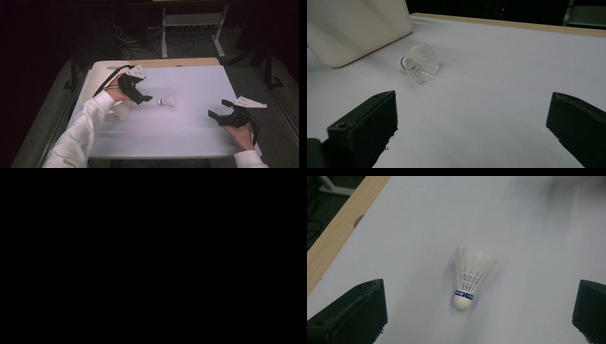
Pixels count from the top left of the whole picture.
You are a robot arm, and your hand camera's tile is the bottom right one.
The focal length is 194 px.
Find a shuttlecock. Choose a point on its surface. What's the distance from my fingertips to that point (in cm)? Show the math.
Where the fingertips would meet: pixel (478, 286), depth ~ 11.4 cm
Shuttlecock: pixel (471, 277), depth ~ 26.2 cm
Ahead = object depth - fingertip depth = 26.2 - 11.4 = 14.8 cm
Right of the fingertips ~ 0.3 cm
Down from the fingertips ~ -0.2 cm
Distance = sqrt(ahead**2 + right**2 + down**2) = sqrt(14.8**2 + 0.3**2 + (-0.2)**2) = 14.8 cm
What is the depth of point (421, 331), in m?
0.277
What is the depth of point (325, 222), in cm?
145.6
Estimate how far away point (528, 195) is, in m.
0.367
